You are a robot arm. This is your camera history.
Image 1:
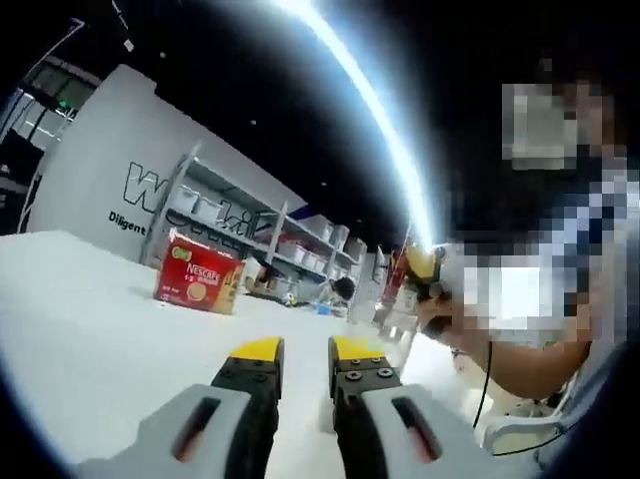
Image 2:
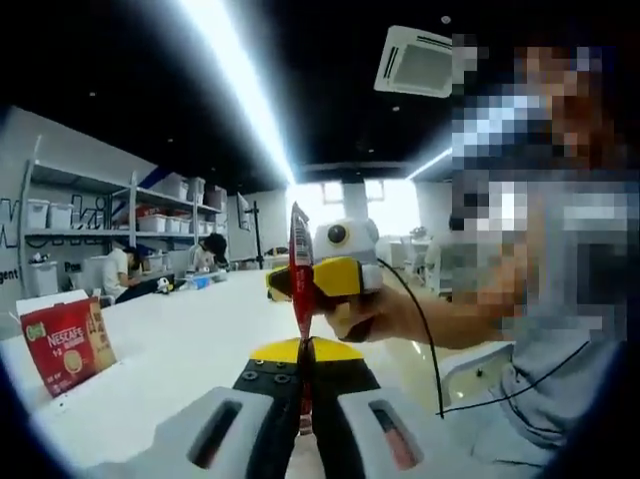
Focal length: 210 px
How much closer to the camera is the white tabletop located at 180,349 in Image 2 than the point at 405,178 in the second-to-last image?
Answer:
2.06 m
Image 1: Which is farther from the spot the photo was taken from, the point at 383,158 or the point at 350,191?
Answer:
the point at 350,191
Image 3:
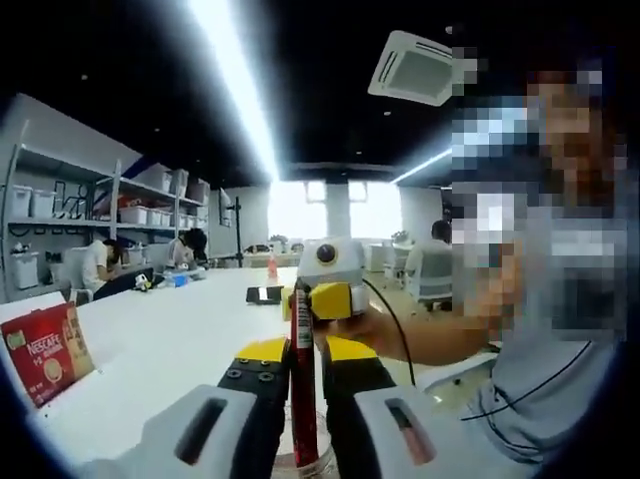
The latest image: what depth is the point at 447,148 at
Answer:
3.02 m
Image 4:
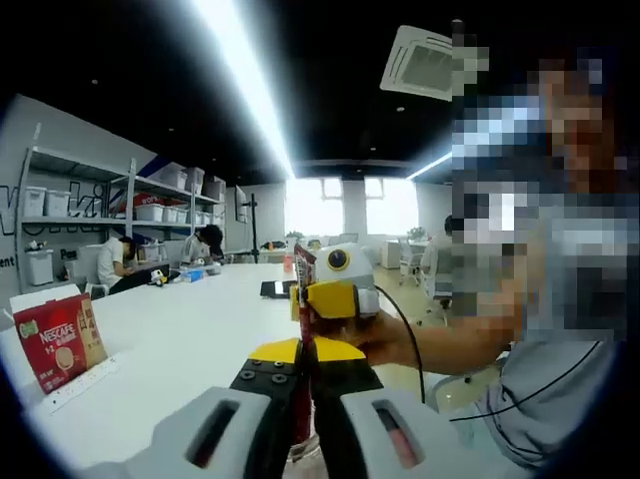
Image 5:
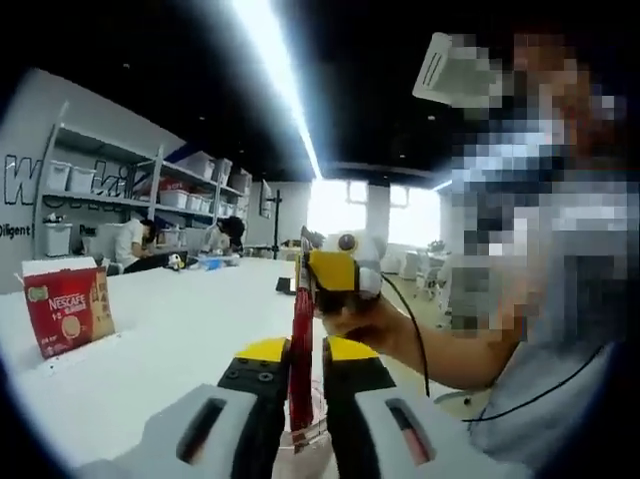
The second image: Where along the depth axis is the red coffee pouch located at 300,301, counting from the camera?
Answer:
0.12 m
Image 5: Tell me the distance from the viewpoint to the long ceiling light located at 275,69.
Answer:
1.47 m
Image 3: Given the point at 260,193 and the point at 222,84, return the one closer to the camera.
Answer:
the point at 222,84
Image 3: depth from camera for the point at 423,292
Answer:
1.81 m
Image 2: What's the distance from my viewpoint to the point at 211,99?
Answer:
1.77 m
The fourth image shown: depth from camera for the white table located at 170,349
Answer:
0.38 m
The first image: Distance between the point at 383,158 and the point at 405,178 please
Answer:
0.40 m
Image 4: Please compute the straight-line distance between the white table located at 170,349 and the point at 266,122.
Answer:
2.81 m
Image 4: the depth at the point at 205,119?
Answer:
2.24 m
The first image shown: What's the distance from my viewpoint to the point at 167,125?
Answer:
1.92 m
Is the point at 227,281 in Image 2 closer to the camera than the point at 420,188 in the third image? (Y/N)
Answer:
Y
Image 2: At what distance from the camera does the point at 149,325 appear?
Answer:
0.53 m
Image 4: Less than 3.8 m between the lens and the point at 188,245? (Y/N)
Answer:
Y
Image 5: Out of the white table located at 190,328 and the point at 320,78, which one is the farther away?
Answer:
the point at 320,78
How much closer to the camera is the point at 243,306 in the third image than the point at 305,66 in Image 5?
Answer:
0.76 m
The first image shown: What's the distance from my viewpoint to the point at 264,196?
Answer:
3.38 m
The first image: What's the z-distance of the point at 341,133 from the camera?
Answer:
2.27 m
